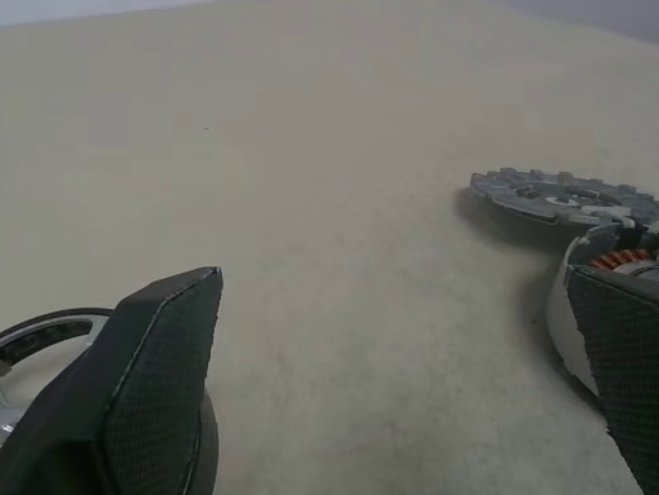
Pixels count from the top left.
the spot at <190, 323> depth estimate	0.083 m.
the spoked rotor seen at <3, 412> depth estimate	0.133 m.
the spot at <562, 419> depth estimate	0.160 m.
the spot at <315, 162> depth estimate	0.289 m.
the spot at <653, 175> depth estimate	0.287 m.
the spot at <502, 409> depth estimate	0.164 m.
